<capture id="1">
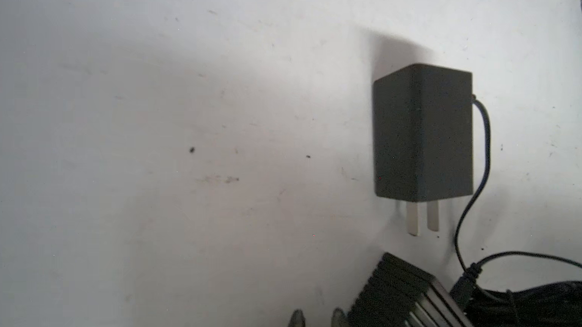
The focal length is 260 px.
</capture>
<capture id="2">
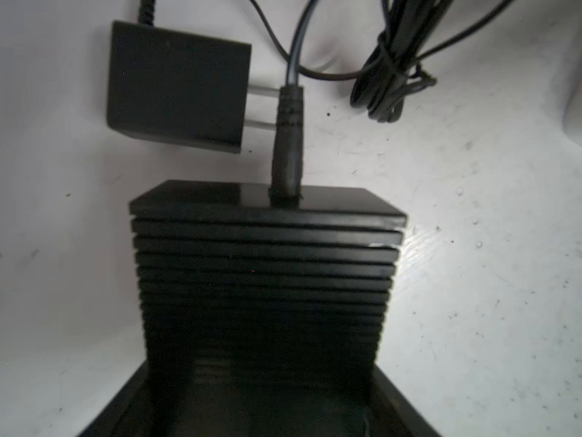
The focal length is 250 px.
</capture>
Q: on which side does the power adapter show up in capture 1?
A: right
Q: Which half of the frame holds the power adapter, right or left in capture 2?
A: left
